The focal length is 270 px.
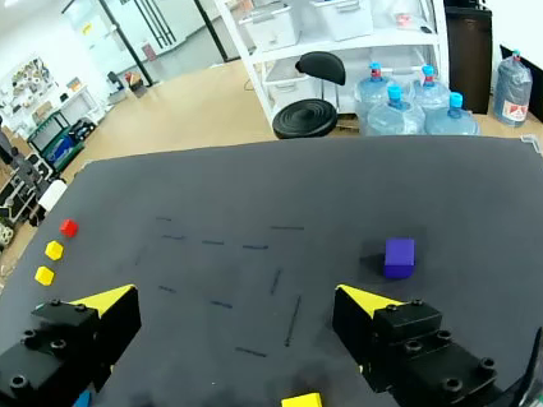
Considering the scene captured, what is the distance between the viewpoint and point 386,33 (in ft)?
3.52

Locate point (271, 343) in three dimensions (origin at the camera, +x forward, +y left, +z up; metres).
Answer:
(0.253, -0.003, -0.145)

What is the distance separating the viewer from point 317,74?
3.672ft

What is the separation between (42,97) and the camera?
9.143ft

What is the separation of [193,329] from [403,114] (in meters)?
1.03

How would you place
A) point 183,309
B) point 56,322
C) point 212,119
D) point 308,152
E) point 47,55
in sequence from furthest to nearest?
point 47,55 → point 212,119 → point 308,152 → point 183,309 → point 56,322

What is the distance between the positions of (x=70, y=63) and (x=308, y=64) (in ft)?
13.91

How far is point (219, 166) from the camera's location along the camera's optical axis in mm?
478

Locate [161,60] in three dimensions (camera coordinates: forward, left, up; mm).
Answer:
(3400, 1607, 2153)

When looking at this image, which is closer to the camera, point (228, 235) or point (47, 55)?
point (228, 235)

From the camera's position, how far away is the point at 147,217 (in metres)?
0.45

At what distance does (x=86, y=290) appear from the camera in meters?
0.38

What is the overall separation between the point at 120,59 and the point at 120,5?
95.3 cm

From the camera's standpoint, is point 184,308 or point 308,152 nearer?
point 184,308

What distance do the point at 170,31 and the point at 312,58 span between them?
9.838 ft

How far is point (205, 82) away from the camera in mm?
2992

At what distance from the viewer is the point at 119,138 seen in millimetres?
2807

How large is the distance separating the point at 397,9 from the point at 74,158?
4.08 m

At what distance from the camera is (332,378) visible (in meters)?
0.21

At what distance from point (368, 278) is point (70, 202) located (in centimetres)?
75.5

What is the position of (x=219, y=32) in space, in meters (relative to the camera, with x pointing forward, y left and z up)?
(2.934, 0.629, 2.209)

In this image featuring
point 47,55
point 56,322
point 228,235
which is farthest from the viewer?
point 47,55
